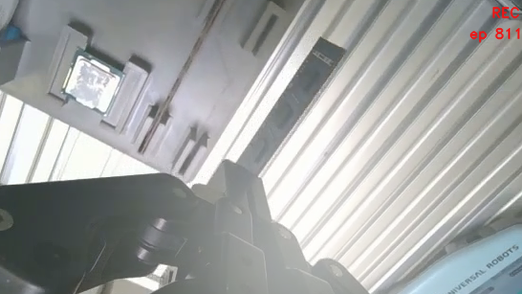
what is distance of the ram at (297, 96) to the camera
about 13.7cm
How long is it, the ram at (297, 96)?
about 5.4cm
